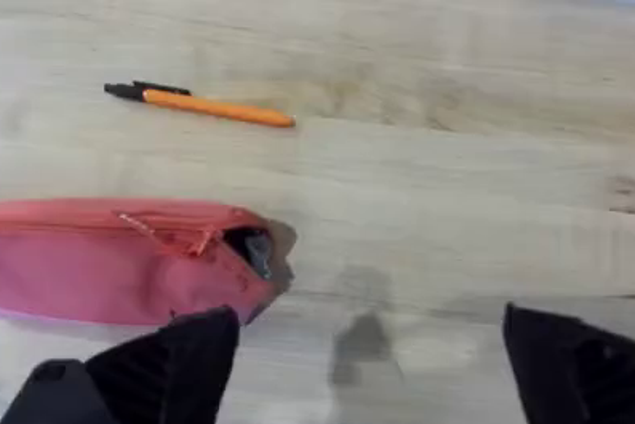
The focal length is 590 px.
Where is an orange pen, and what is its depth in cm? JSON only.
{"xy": [147, 93], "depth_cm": 43.7}
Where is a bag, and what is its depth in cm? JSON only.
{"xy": [115, 261], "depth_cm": 35.9}
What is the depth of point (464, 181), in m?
0.42
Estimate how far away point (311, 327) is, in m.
0.42
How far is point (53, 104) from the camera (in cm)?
45.1
